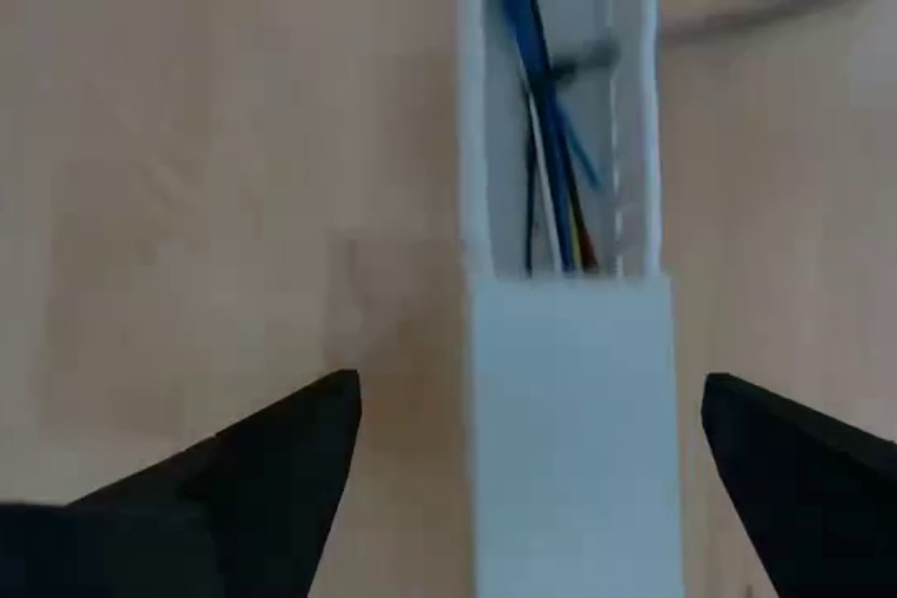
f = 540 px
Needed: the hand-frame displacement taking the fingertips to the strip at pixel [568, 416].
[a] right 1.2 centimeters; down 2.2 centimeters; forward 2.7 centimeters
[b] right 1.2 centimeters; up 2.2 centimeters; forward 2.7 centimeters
a
